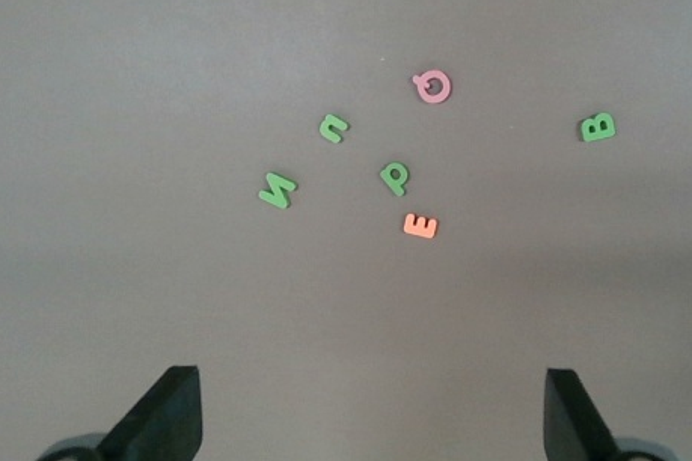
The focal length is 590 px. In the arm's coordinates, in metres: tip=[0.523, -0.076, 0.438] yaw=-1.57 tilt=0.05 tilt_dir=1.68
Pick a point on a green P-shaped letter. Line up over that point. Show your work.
Green P-shaped letter: at (395, 175)
Going straight down, the gripper lands at: (420, 200)
Error right in the image ≈ -0.025 m
Error up in the image ≈ 0.026 m
Image right, in the arm's axes = (cos(yaw), sin(yaw)) = (cos(-1.57), sin(-1.57)) = (0.001, -1.000)
Image up, in the arm's axes = (-sin(yaw), cos(yaw)) = (1.000, 0.001)
Move = error right × image right + error up × image up = -0.025 × (0.001, -1.000) + 0.026 × (1.000, 0.001) = (0.026, 0.025) m
New position = tip + move = (0.523, -0.076) + (0.026, 0.025) = (0.549, -0.051) m
Distance to move = √(0.026² + 0.025²) = 0.036 m
Lined up before moving (within 0.02 m)? 0.036 ≥ 0.02, so no
